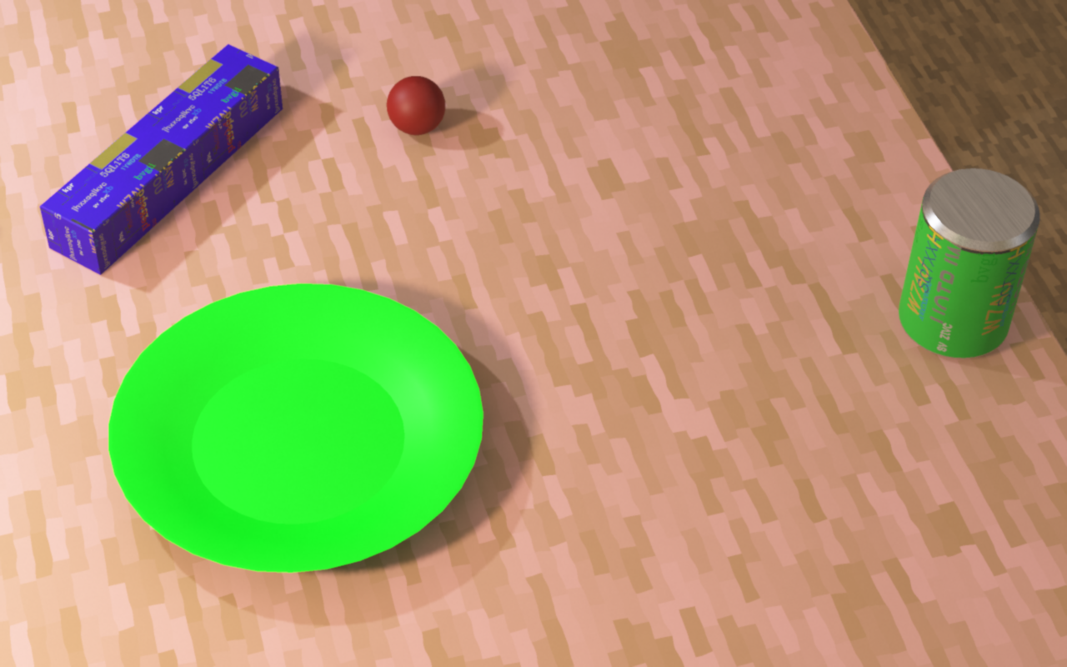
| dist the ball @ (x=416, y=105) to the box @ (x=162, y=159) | 0.6 ft. |
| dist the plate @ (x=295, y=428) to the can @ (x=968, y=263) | 1.4 ft. |
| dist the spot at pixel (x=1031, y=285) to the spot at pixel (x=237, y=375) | 5.0 ft. |
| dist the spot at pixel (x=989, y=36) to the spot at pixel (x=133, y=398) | 6.3 ft. |
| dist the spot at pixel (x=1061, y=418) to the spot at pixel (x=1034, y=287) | 4.3 ft. |
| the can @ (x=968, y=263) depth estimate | 4.2 ft. |
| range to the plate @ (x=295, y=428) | 4.3 ft. |
